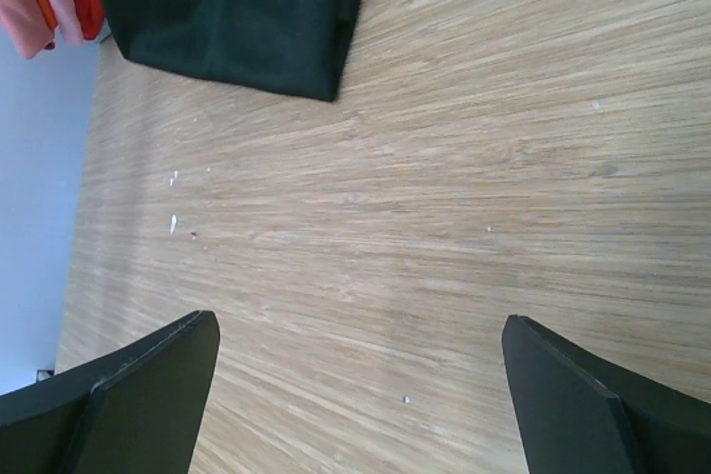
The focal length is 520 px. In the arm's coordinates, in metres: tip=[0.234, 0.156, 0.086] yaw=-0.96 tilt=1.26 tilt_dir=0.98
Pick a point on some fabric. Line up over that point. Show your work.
Fabric: at (255, 16)
Where the gripper would land: (504, 343)
Gap right in the image ≈ -0.136 m
Gap up in the image ≈ 0.200 m
Image right, in the arm's axes = (cos(yaw), sin(yaw)) = (cos(-0.96), sin(-0.96)) = (0.574, -0.819)
Image up, in the arm's axes = (-sin(yaw), cos(yaw)) = (0.819, 0.574)
Move = gap right · image right + gap up · image up = -0.136 · (0.574, -0.819) + 0.200 · (0.819, 0.574) = (0.086, 0.226) m
Target = tip + move = (0.234, 0.156) + (0.086, 0.226) = (0.320, 0.382) m
Distance to move = √(0.086² + 0.226²) = 0.242 m
Lined up already (within 0.02 m)? 0.242 ≥ 0.02, so no
